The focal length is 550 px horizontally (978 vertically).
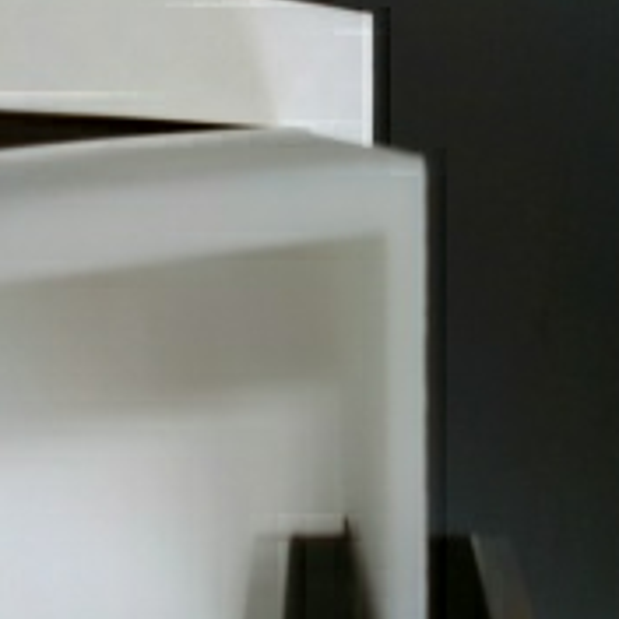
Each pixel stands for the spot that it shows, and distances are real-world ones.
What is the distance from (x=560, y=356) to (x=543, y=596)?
0.063 metres

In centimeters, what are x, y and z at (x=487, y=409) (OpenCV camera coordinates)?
(7.5, 2.4, 23.1)

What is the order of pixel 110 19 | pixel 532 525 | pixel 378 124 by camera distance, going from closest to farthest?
pixel 110 19
pixel 378 124
pixel 532 525

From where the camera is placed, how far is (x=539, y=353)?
23.7 centimetres

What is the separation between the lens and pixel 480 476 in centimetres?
23.3

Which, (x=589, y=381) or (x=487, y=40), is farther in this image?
(x=589, y=381)

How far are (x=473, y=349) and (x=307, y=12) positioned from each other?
0.370 feet

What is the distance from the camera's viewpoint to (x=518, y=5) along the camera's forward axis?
8.53 inches

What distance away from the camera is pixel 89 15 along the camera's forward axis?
0.451ft

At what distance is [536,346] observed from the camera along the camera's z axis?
237 millimetres

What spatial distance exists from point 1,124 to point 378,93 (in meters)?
0.119

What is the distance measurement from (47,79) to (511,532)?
0.204 m

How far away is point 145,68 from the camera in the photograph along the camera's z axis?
0.143 meters

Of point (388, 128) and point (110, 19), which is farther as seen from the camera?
point (388, 128)

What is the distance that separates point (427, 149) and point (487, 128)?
0.028 metres

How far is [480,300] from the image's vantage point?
224 millimetres

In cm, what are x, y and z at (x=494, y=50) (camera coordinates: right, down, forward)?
(7.3, -5.7, 21.5)

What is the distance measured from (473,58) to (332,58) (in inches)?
3.12

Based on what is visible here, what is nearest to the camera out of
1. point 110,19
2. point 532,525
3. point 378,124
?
point 110,19

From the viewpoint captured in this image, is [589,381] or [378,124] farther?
[589,381]

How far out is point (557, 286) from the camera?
0.778ft

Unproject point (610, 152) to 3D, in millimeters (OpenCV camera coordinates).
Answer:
(134, -39, 240)

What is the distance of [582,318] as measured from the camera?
24.4 cm
